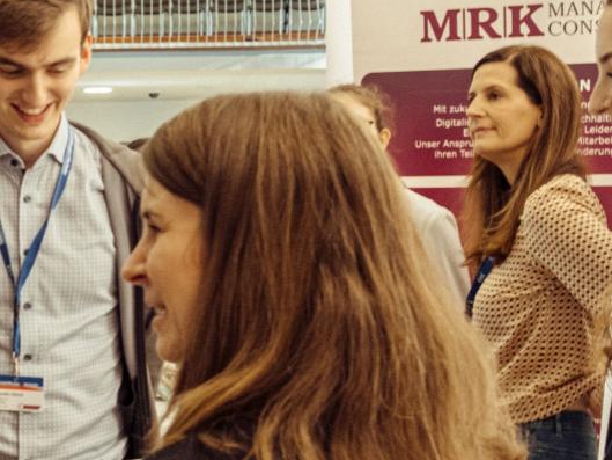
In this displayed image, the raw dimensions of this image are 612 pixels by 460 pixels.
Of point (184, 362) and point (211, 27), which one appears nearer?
point (184, 362)

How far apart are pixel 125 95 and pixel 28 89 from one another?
11.7 meters

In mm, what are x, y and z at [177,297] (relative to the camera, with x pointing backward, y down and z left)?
(-1290, 63, 120)

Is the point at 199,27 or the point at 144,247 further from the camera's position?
the point at 199,27

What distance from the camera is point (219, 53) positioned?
13.0 metres

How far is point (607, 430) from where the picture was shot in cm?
276

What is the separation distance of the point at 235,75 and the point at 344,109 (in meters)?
11.7

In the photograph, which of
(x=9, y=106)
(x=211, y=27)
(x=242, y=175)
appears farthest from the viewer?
(x=211, y=27)

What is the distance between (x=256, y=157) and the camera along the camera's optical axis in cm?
122

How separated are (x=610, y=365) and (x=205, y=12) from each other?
11.3 metres

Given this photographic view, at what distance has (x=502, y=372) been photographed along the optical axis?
293cm

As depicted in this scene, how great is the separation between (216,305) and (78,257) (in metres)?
1.25

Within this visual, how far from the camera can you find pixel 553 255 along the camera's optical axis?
2849 mm

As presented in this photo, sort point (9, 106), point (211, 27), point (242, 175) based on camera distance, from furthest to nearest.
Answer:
point (211, 27) → point (9, 106) → point (242, 175)

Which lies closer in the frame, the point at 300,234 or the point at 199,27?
the point at 300,234

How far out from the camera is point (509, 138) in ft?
10.8

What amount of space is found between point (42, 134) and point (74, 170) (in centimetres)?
10

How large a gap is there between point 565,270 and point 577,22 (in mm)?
1459

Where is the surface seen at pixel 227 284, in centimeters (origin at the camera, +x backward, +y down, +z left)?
(-123, 5, 7)

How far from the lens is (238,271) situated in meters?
1.23

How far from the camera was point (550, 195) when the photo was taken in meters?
2.89

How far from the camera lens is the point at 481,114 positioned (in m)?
3.31

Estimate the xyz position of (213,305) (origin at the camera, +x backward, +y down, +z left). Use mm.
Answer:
(-1252, 68, 83)
